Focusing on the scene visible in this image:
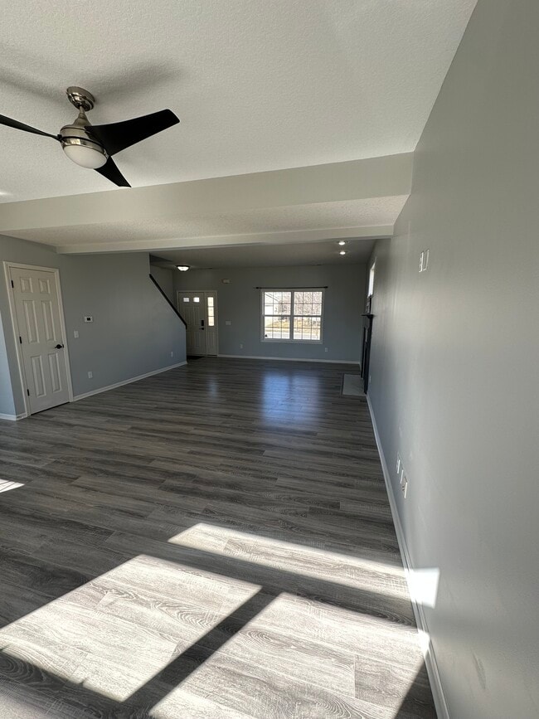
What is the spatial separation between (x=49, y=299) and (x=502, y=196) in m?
5.30

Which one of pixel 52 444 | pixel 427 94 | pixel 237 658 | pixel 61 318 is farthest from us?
pixel 61 318

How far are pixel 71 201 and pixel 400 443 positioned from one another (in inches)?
158

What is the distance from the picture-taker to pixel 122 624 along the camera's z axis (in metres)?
1.41

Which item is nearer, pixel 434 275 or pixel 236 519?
pixel 434 275

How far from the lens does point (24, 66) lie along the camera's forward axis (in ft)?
4.83

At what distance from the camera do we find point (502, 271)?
30.9 inches

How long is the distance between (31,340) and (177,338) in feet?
11.6

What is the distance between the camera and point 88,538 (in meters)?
1.93

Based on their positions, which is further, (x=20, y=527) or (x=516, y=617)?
(x=20, y=527)

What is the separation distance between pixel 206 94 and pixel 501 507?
7.44 ft

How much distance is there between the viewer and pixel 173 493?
95.2 inches

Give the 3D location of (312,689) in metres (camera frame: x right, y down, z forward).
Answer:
(0.17, 1.31, 1.16)

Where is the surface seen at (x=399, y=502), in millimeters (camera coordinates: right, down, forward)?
(892, 981, 2004)

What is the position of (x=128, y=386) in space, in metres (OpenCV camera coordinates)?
(-2.74, 0.53, 5.68)

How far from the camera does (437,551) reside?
3.84 ft

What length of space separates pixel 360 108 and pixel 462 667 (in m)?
2.61

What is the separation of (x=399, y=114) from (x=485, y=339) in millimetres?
1719

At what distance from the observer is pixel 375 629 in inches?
54.4

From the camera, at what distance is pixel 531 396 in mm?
630

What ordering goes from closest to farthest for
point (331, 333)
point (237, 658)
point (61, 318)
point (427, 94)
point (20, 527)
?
1. point (237, 658)
2. point (427, 94)
3. point (20, 527)
4. point (61, 318)
5. point (331, 333)

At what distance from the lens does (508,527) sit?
27.0 inches
